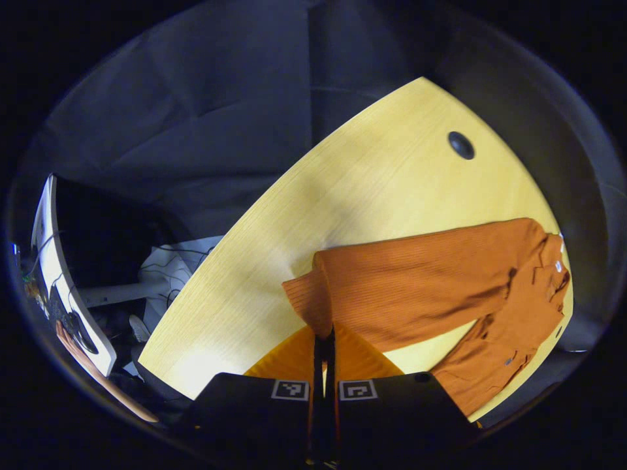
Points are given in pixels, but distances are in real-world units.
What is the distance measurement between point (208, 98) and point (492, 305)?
0.666m

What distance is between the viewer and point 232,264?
19.4 centimetres

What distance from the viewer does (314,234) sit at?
0.203 meters

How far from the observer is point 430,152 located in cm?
22.1

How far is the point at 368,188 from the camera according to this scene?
0.694 ft

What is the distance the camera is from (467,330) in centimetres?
19.5

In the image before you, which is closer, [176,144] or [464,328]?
[464,328]

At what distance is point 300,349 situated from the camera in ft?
0.341

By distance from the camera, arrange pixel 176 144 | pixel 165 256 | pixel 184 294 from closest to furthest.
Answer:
pixel 184 294 < pixel 176 144 < pixel 165 256

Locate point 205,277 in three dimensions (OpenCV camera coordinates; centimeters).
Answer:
(-11.1, 4.9, 19.0)

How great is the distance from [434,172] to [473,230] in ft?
0.320

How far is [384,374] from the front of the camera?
0.242 feet

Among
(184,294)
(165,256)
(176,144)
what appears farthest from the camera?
(165,256)

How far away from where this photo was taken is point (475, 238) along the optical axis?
0.206 meters

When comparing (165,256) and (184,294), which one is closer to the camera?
(184,294)

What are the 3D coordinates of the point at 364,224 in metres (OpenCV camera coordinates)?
(0.051, -0.012, 0.206)

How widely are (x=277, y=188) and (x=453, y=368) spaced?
13.80 inches

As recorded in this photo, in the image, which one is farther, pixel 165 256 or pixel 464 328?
pixel 165 256

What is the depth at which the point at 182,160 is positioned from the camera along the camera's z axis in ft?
1.560

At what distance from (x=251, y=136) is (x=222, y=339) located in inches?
19.52

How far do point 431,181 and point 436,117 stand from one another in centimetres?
14.1

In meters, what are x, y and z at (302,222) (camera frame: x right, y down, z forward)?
(-0.011, -0.014, 0.204)

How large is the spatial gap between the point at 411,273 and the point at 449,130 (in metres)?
0.248
